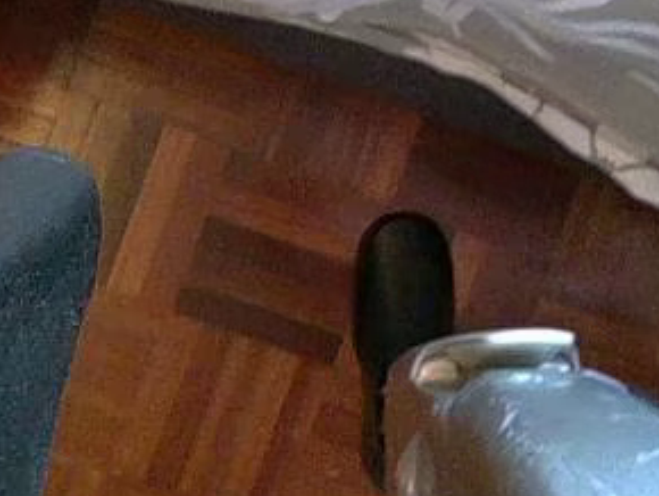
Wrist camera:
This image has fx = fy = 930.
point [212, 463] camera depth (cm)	69
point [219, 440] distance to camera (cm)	69
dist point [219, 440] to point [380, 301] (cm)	16
